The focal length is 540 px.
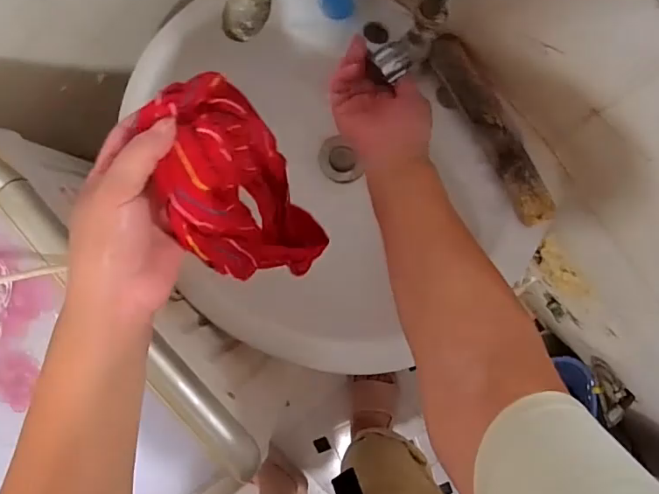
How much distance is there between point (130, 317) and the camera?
27.3 centimetres

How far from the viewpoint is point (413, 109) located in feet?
1.523

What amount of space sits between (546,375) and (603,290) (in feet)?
1.442

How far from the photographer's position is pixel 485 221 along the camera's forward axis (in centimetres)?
54.4

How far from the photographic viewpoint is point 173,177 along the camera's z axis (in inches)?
11.94

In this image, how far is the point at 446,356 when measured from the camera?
13.44 inches

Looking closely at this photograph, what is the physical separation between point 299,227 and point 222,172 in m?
0.229

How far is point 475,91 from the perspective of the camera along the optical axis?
20.36 inches

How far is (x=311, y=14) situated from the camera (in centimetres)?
57.0

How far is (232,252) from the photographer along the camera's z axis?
382mm

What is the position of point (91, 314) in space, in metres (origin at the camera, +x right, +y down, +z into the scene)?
(-0.123, 0.033, 0.260)

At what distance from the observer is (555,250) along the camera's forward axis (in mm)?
759

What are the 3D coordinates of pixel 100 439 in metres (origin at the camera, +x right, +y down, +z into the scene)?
(-0.121, 0.101, 0.254)

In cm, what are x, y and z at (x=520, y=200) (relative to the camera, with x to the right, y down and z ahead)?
(19.7, -5.3, 52.8)
